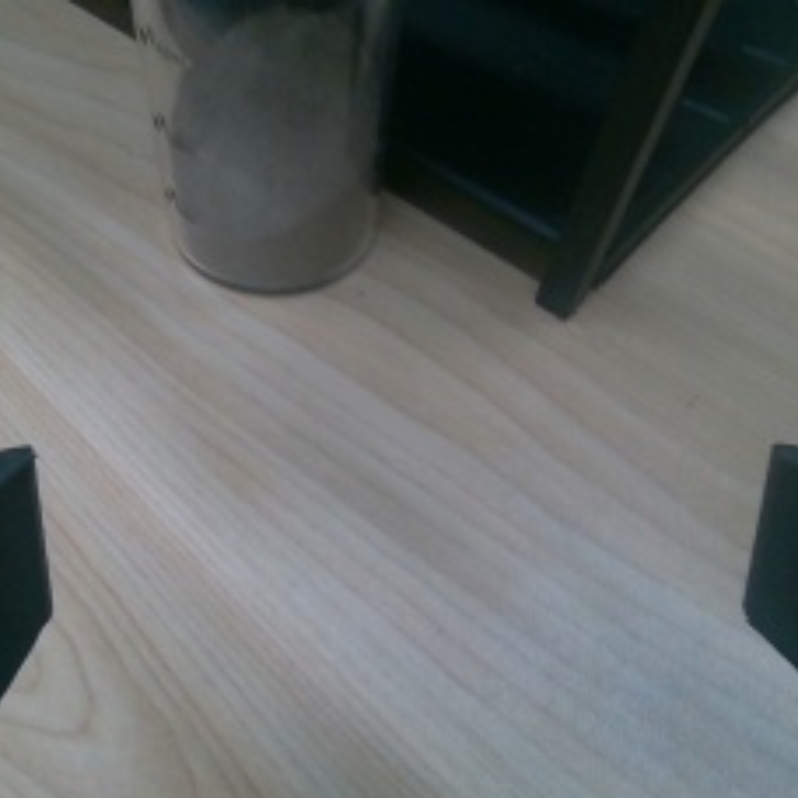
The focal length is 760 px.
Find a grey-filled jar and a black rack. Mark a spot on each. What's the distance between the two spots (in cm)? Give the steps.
Grey-filled jar: at (278, 148), depth ≈ 16.1 cm
Black rack: at (631, 120), depth ≈ 15.3 cm
Difference across the image ≈ 7.2 cm
Depth difference = 16.1 − 15.3 = 0.8 cm
Distance = √(difference across the image² + depth difference²) = √(7.2² + 0.8²) = 7.2 cm
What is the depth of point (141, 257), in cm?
19.9
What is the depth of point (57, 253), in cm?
19.8
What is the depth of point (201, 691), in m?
0.138
